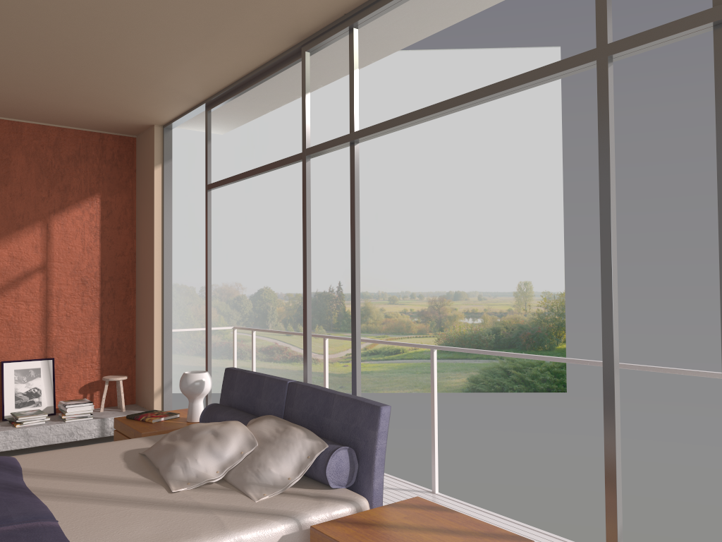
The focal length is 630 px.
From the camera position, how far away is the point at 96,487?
2902mm

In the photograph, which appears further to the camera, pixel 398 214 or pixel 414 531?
pixel 398 214

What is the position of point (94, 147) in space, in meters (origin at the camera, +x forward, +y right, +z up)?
(6.52, -2.78, 1.28)

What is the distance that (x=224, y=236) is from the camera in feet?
76.8

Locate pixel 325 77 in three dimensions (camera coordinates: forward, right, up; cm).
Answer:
(496, -28, 154)

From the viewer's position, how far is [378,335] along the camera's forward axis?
23.1 meters

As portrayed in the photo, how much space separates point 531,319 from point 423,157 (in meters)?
7.13

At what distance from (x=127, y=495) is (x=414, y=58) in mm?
22570

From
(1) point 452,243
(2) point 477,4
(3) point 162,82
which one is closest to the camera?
(2) point 477,4

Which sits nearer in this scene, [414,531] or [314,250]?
[414,531]

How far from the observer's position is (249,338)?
23.2 metres

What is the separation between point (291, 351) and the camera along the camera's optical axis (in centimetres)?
2317

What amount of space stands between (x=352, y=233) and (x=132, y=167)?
12.8 ft

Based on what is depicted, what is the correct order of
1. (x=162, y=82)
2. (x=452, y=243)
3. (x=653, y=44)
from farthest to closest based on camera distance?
(x=452, y=243)
(x=162, y=82)
(x=653, y=44)

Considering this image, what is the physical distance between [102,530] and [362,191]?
69.7ft

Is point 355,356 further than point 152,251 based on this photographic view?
No

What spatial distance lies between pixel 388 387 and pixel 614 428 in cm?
2090

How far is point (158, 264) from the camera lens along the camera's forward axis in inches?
248

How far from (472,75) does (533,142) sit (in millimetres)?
3328

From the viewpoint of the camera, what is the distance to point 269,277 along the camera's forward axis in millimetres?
23283

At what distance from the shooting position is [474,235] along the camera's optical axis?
23.0 m

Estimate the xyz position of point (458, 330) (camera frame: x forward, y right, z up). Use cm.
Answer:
(2293, 358, -219)

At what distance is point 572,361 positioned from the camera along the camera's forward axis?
3.43 m
